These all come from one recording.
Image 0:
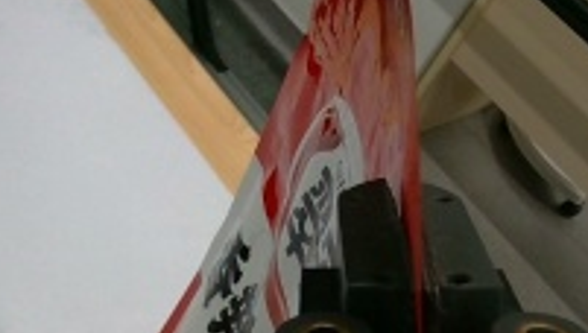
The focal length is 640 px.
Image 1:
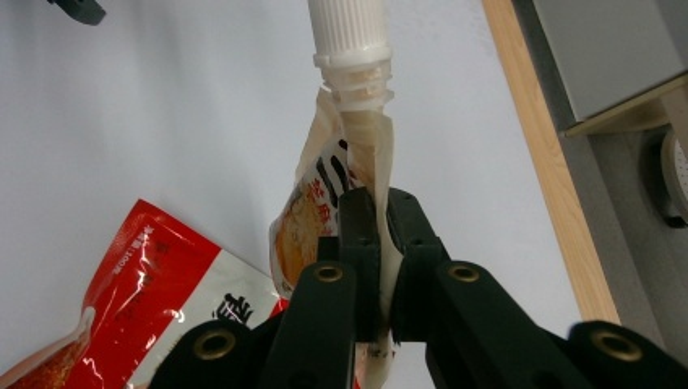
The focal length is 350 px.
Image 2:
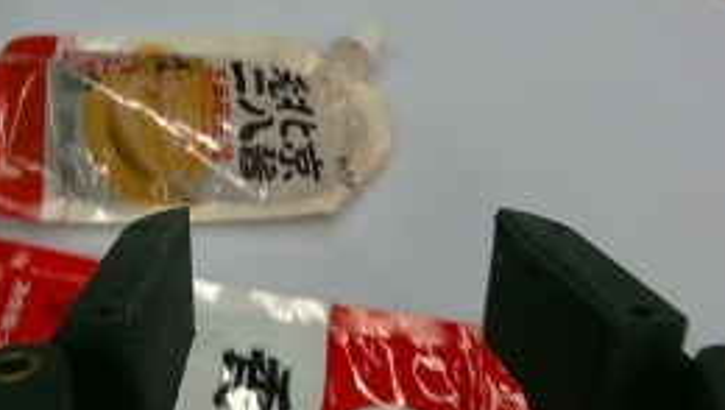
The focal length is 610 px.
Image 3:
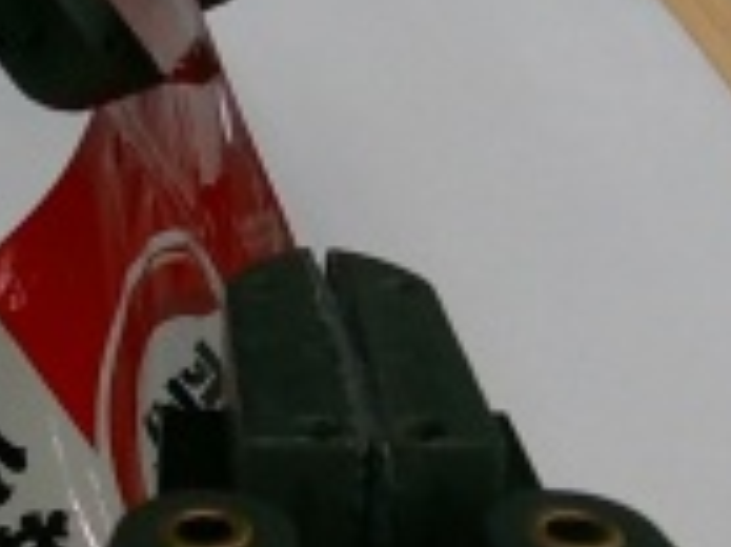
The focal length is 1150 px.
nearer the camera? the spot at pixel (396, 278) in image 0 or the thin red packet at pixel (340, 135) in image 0 The spot at pixel (396, 278) in image 0.
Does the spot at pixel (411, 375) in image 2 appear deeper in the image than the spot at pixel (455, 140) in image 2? Nope.
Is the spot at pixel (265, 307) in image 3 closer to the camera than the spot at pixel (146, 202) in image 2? Yep.
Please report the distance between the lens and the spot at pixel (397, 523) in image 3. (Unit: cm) 7.9 cm.
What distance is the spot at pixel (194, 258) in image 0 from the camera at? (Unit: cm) 47.5 cm.
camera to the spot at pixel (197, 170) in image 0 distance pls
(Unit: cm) 53.6 cm.
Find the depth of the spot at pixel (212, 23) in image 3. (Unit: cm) 39.0 cm.
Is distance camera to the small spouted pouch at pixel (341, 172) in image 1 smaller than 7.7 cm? Nope.
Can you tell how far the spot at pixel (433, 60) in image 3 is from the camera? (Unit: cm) 42.8 cm.
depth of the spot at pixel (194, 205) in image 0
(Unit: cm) 50.9 cm.
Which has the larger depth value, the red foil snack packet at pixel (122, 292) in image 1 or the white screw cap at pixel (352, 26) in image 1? The red foil snack packet.
